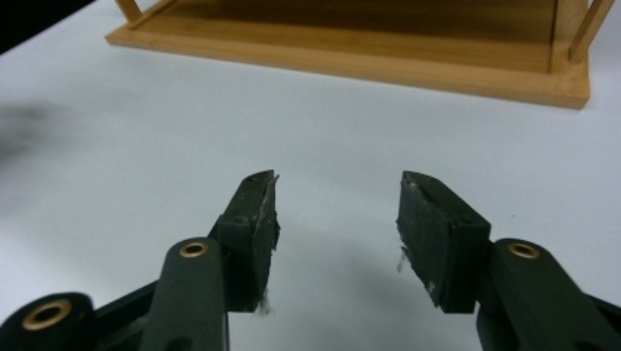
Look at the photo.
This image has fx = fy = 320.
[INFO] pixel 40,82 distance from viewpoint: 34.7 centimetres
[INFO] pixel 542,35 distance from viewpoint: 24.1 centimetres
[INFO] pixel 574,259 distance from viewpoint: 14.3 centimetres
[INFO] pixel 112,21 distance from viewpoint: 42.6 centimetres
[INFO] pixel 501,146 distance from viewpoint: 18.8 centimetres
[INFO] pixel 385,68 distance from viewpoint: 24.2 centimetres
